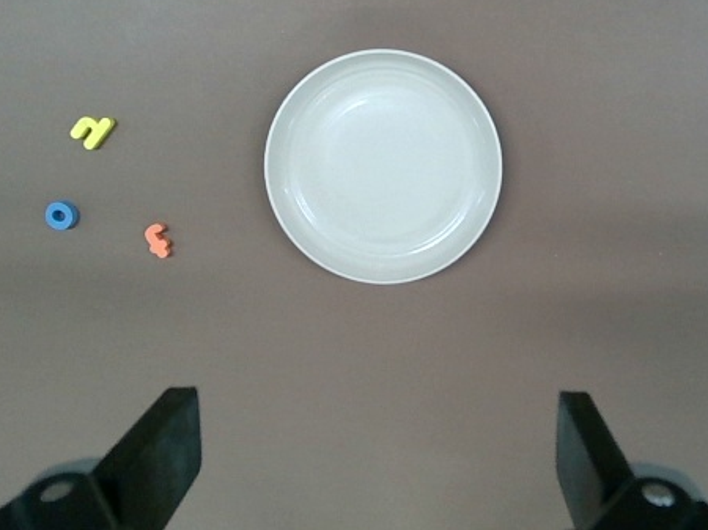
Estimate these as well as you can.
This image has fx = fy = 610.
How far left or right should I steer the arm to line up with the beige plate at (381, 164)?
The side offset from the fingertips to the beige plate works out to 0.9in left.
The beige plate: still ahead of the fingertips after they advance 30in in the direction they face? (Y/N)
N
